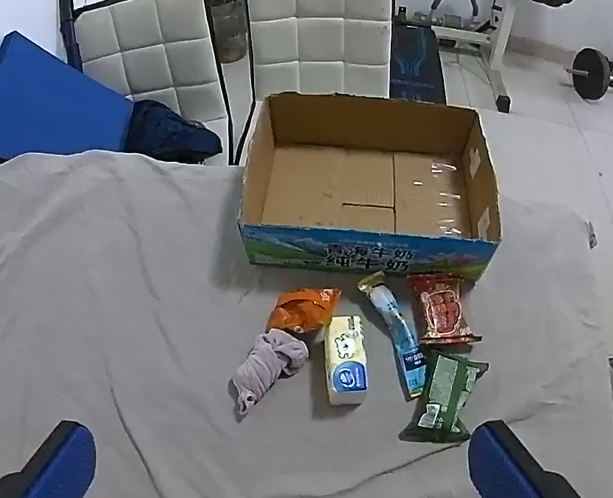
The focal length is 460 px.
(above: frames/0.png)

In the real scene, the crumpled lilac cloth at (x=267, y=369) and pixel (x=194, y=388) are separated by 97 millimeters, point to point.
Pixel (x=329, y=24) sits 1083 millimeters from the camera.
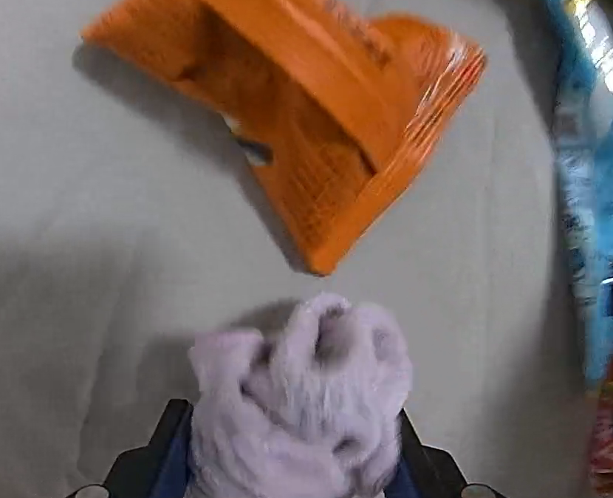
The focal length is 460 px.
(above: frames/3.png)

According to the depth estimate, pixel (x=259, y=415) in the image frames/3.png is 84 millimeters from the camera.
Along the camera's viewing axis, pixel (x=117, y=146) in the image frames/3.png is 100 millimeters out.
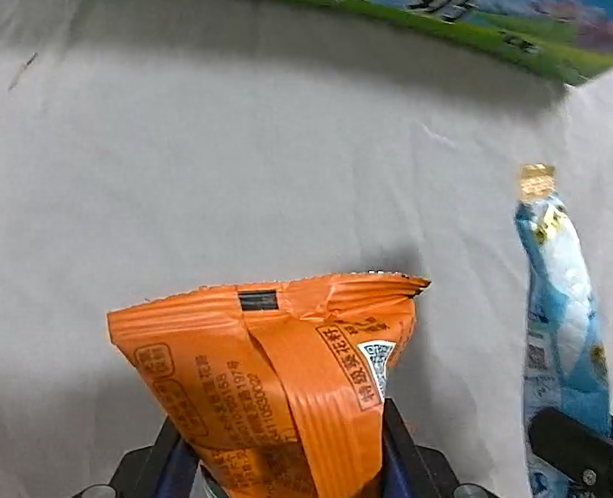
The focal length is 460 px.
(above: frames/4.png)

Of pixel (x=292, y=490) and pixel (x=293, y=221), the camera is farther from pixel (x=293, y=221).
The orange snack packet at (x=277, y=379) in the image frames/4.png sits 82 millimeters from the camera.
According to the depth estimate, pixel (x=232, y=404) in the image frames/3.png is 85 millimeters from the camera.
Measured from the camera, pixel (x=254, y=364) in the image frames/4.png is 82 millimeters away.
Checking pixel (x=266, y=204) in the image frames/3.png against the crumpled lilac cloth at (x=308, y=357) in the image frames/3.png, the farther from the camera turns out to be pixel (x=266, y=204) in the image frames/3.png.
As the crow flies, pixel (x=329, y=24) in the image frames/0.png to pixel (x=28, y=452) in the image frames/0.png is 1128 millimeters.
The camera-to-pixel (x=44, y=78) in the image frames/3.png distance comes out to 94 millimeters.
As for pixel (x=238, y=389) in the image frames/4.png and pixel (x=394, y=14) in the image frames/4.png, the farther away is pixel (x=394, y=14) in the image frames/4.png.
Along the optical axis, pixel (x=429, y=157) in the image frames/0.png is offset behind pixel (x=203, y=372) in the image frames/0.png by 188 millimeters.
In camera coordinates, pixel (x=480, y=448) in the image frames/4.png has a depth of 194 millimeters.
